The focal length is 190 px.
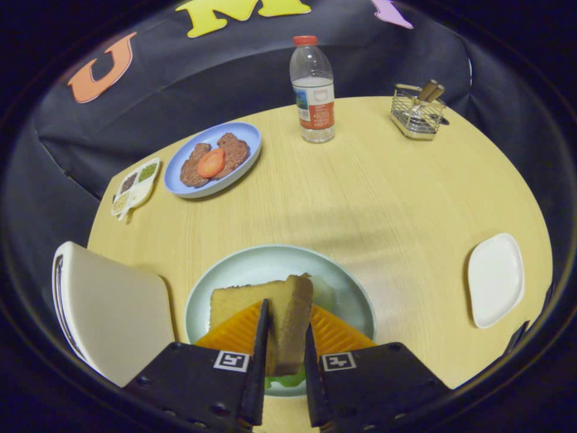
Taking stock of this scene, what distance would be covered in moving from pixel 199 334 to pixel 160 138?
2.153 feet

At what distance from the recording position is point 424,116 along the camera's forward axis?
262 mm

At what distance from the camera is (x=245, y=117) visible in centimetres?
44.0

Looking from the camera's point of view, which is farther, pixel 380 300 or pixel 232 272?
pixel 232 272

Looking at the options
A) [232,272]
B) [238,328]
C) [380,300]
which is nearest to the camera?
[238,328]

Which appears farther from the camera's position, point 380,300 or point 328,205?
point 328,205

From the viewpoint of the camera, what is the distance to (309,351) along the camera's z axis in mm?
74

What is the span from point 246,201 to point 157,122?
510mm

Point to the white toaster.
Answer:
(108, 307)

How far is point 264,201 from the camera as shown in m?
0.277

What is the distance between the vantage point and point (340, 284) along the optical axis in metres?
0.179

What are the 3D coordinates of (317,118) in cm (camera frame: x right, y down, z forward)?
(4.7, -18.1, 27.0)

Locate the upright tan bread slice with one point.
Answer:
(287,319)

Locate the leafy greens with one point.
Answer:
(285, 380)

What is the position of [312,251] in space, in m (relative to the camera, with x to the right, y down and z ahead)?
(0.024, 0.039, 0.189)

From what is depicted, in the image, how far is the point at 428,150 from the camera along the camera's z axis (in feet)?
0.919

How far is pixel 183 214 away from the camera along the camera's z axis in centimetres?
29.6

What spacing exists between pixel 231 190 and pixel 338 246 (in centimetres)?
19.5

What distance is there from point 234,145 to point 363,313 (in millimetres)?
369

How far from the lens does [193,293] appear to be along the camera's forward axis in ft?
0.602
